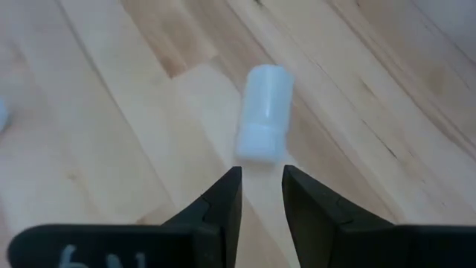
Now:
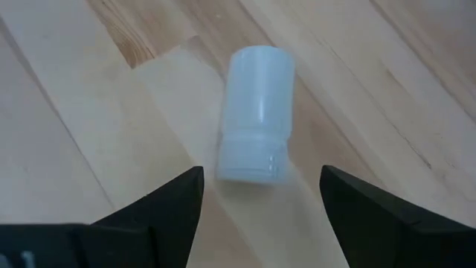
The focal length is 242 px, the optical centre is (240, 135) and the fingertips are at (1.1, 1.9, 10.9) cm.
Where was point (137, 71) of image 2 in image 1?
[174, 81]
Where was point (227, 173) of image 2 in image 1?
[243, 153]
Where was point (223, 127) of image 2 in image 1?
[241, 123]
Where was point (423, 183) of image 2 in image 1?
[390, 169]
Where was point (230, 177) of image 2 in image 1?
[245, 156]
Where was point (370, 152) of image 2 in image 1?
[348, 145]
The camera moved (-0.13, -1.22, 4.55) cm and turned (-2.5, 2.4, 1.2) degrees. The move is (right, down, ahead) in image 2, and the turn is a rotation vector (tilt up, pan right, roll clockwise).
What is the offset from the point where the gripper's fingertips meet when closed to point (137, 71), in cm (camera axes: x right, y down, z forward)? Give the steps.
In image 1: (174, 81)
Lens distortion: small
Corrected for the turn = (174, 81) rotated by (2.5, -2.4, -1.2) degrees = (161, 71)
Disparity in x = 161 − 137 = 24 px
Pixels from centre = 161 − 240 = -79 px
Depth = (focal length × move right − pixels from centre × move ahead) / disparity = (242 × (-0.13) − (-79) × 4.55) / 24 = (-31.46 − (-359.45)) / 24 = 327.99 / 24 = 13.7 cm
Right of the camera = (x − centre x) × depth / focal length = (137 − 240) × 13.7 / 242 = -5.8 cm
Down from the camera = (y − centre y) × depth / focal length = (71 − 135) × 13.7 / 242 = -3.6 cm
From the fingertips = (right, down, depth) − fingertips = (-5.8, -3.6, 13.7) − (1.1, 1.9, 10.9) = (-6.9, -5.5, 2.8) cm
Between the fingers? no
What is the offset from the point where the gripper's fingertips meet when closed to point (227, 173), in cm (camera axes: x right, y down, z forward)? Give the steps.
In image 1: (243, 153)
Lens distortion: small
Corrected for the turn = (243, 153) rotated by (2.5, -2.4, -1.2) degrees = (233, 142)
Disparity in y = 142 − 173 = -31 px
Pixels from centre = 142 − 135 = 7 px
Depth = (focal length × move down − pixels from centre × move ahead) / disparity = (242 × (-1.22) − 7 × 4.55) / (-31) = (-295.24 − 31.85) / (-31) = -327.09 / (-31) = 10.6 cm
Right of the camera = (x − centre x) × depth / focal length = (227 − 240) × 10.6 / 242 = -0.6 cm
Down from the camera = (y − centre y) × depth / focal length = (173 − 135) × 10.6 / 242 = 1.7 cm
From the fingertips = (right, down, depth) − fingertips = (-0.6, 1.7, 10.6) − (1.1, 1.9, 10.9) = (-1.7, -0.2, -0.3) cm
Between the fingers? yes
